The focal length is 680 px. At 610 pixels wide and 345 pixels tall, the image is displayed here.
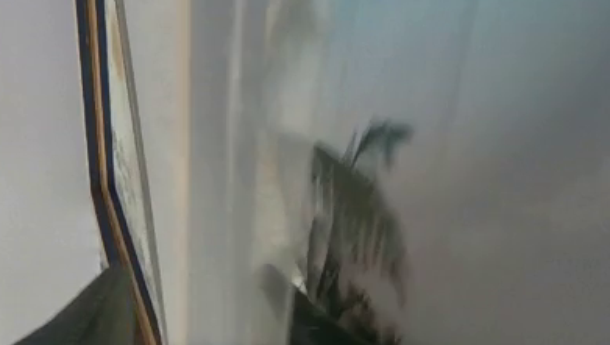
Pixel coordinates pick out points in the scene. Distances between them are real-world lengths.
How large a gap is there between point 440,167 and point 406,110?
1.2 cm

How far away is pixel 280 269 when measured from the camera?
0.565 ft

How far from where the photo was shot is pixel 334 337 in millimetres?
96

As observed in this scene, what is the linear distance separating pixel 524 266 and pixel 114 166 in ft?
1.501

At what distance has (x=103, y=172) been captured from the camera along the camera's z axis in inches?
20.16

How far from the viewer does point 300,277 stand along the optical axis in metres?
0.160

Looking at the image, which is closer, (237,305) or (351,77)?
(351,77)

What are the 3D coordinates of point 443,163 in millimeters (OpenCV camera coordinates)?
(19, -1, 101)

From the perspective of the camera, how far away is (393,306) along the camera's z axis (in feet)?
0.388

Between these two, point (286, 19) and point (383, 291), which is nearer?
point (383, 291)

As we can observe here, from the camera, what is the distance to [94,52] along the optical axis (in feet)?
1.528

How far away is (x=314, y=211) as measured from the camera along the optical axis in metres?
0.146

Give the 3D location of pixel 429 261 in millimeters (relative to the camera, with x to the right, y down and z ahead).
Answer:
(18, 14, 107)

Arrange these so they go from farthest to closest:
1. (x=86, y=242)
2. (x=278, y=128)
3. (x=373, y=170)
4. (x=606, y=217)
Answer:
(x=86, y=242) → (x=278, y=128) → (x=373, y=170) → (x=606, y=217)

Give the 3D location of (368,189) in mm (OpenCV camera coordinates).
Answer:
(11, 3, 122)

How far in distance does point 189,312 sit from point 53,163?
1.368 feet

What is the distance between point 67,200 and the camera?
69.0 centimetres

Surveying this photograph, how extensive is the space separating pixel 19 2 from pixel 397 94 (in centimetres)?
52.5

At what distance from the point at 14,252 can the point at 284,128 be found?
637 mm

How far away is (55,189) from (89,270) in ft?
0.428

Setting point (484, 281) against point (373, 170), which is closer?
point (484, 281)

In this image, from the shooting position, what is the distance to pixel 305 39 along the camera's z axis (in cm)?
14.1

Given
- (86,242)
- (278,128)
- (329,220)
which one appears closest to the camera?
(329,220)
